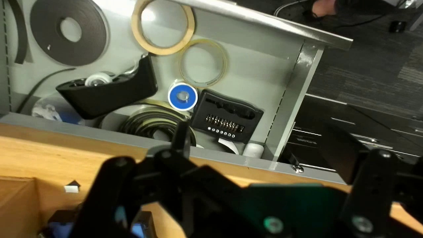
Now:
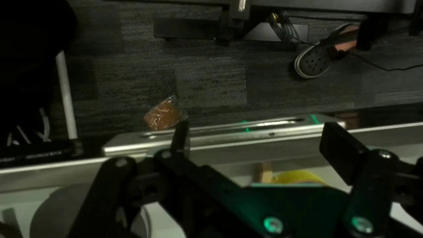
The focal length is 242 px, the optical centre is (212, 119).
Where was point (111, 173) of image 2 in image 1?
on the gripper
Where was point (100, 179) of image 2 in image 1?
on the gripper
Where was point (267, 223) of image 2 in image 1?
on the gripper
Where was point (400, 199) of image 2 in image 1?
on the gripper
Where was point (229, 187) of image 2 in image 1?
on the gripper
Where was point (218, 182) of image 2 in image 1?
on the gripper
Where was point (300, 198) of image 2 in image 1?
on the gripper
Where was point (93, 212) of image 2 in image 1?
on the gripper
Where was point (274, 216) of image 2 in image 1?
on the gripper
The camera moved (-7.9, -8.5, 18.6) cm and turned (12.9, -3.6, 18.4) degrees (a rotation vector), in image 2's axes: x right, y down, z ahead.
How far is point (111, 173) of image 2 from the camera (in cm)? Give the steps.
Same point in image 1: it moves with the camera, so can't triangulate
Depth ~ 9.8 cm
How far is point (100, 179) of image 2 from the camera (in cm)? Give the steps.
Same point in image 1: it moves with the camera, so can't triangulate
Depth ~ 9.4 cm
